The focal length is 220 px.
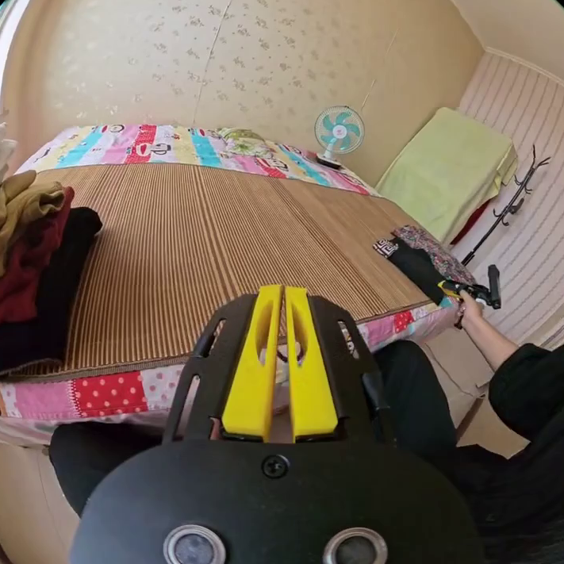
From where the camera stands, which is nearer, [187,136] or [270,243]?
[270,243]

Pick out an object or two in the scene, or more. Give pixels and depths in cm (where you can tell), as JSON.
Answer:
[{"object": "green towel", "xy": [449, 170], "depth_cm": 172.0}, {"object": "mat", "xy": [219, 245], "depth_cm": 60.0}, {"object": "small fan", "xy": [339, 132], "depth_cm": 149.0}, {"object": "coat rack", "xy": [512, 205]}]

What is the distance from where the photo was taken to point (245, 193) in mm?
877

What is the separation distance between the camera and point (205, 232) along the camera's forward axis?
0.621 meters

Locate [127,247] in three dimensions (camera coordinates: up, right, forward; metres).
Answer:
(0.092, -0.392, 0.486)

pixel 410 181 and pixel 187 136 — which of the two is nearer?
pixel 187 136

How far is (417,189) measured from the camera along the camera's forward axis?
2.011 metres

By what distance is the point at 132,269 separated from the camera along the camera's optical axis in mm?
447

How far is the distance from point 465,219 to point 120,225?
266.7 cm

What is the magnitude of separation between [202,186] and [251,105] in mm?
1142

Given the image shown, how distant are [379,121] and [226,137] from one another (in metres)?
1.522

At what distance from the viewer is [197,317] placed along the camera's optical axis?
0.422 meters

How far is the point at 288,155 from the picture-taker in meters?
1.507

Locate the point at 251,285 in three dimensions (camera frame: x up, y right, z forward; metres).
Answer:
(-0.009, -0.074, 0.528)

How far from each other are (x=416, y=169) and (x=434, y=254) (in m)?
1.613

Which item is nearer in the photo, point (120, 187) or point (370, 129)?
point (120, 187)

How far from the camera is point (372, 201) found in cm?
134.2

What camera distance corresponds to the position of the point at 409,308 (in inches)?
26.51
